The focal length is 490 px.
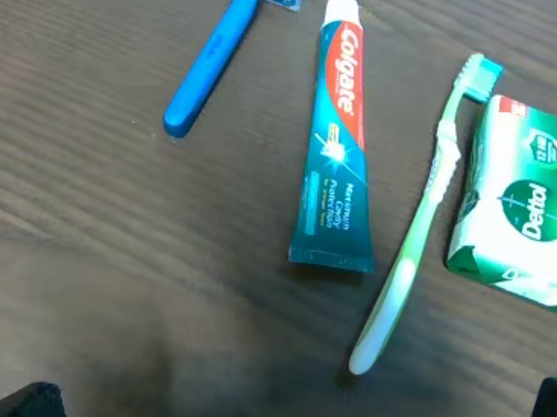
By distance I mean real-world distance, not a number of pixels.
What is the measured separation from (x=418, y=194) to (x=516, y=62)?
0.118 m

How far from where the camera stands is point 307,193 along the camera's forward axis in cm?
20.2

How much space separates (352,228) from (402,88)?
0.314 feet

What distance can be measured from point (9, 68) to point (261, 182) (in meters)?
0.124

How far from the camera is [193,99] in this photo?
8.57 inches

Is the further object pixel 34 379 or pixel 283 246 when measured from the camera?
pixel 283 246

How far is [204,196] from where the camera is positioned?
0.205m

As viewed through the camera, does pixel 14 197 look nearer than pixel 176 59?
Yes

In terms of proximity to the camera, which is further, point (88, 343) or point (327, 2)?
point (327, 2)

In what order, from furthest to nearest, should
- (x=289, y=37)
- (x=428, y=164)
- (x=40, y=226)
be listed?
(x=289, y=37), (x=428, y=164), (x=40, y=226)

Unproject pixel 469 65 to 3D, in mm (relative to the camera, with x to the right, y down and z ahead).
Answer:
(99, -74, 257)

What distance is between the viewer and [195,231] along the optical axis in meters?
0.197

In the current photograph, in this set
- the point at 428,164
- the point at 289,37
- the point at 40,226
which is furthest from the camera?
the point at 289,37

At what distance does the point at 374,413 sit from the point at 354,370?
0.017 m

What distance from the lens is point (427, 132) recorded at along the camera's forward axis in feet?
0.791

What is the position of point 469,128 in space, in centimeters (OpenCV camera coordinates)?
(9.5, -4.0, 24.6)

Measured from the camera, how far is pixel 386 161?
0.749ft

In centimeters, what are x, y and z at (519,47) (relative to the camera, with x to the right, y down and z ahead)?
(13.9, -9.3, 28.4)

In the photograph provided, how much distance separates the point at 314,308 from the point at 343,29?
0.134m

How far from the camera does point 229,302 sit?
184 millimetres

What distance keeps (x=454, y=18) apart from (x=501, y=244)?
6.39 inches

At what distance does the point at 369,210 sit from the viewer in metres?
0.214

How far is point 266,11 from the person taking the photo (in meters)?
0.266
